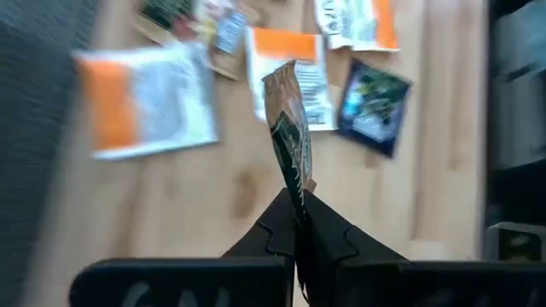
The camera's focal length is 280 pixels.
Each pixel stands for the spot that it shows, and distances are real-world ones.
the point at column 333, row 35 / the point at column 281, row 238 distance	20.3cm
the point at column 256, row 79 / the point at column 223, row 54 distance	2.9cm
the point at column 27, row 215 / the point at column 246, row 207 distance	12.2cm
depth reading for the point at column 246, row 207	19.2cm
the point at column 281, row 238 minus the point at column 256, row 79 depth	-13.1cm
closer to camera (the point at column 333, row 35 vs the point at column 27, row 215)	The point at column 27, row 215
